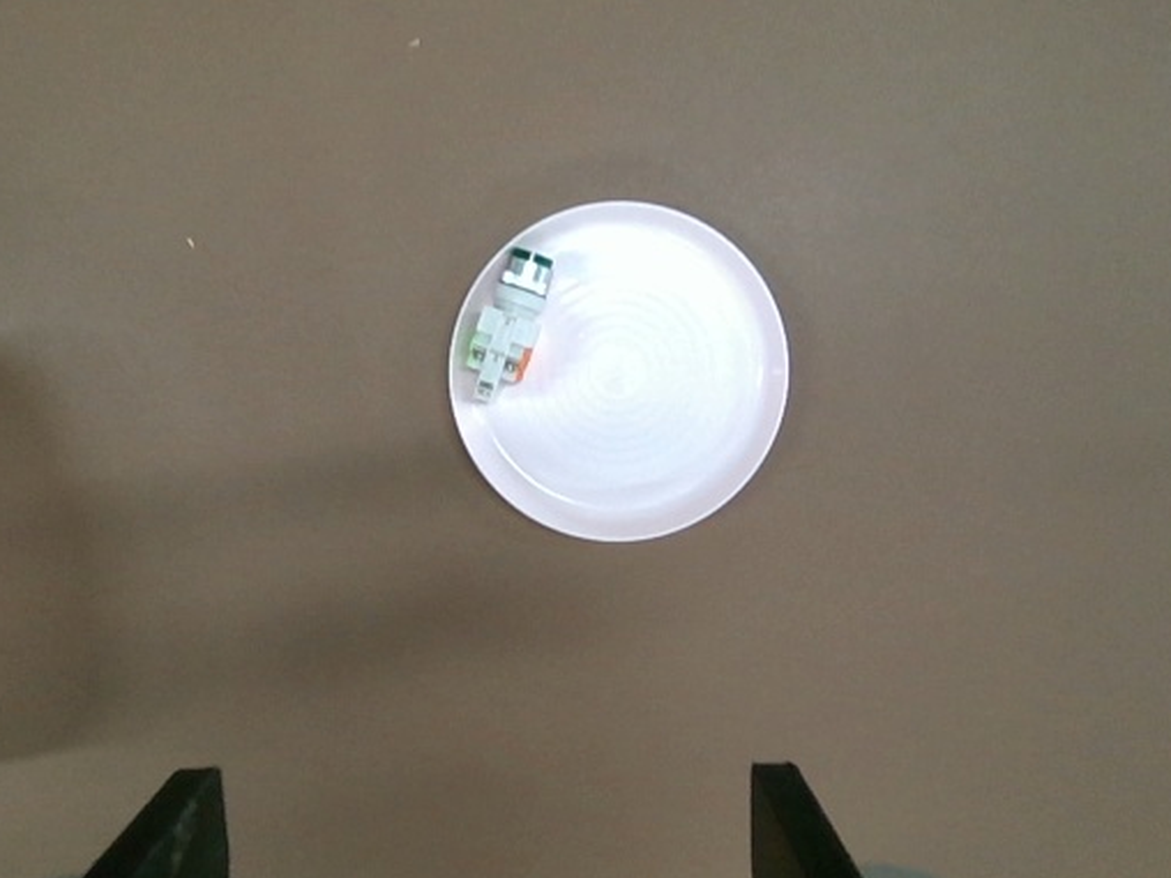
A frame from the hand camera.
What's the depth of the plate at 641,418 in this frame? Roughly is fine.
20 in.
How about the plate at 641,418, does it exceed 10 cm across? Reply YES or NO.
YES
